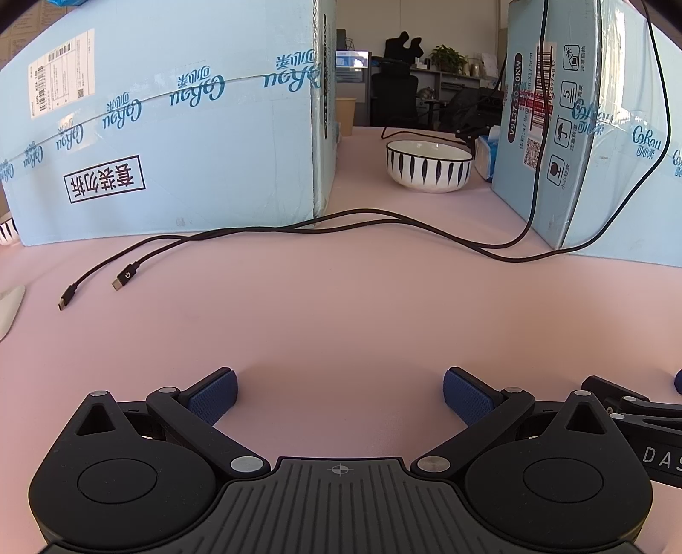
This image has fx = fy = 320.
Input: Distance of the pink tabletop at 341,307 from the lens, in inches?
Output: Around 8 in.
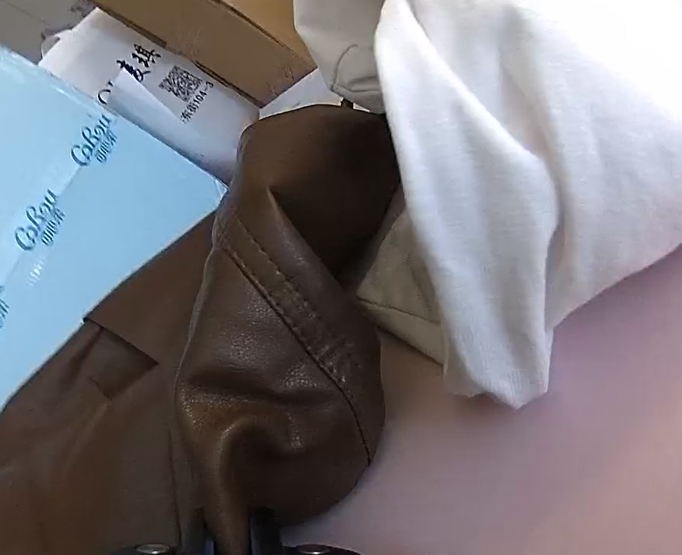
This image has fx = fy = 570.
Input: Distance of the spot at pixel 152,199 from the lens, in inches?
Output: Around 18 in.
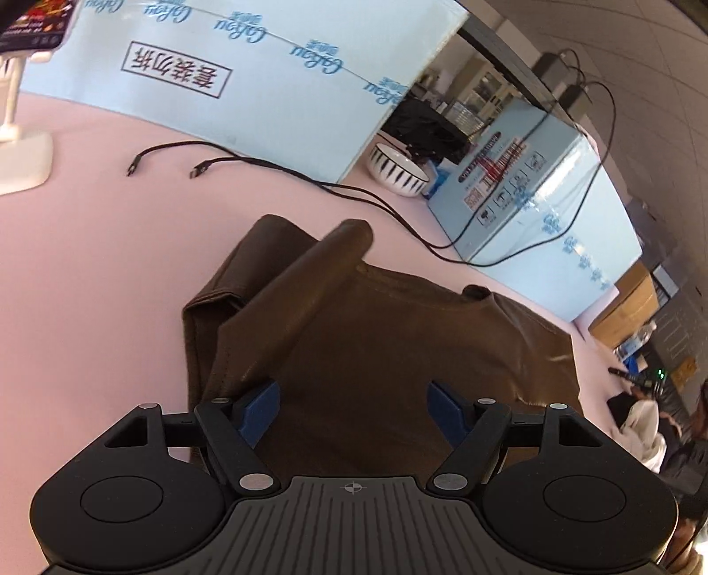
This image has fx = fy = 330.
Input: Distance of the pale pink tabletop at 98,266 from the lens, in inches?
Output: Around 6 in.
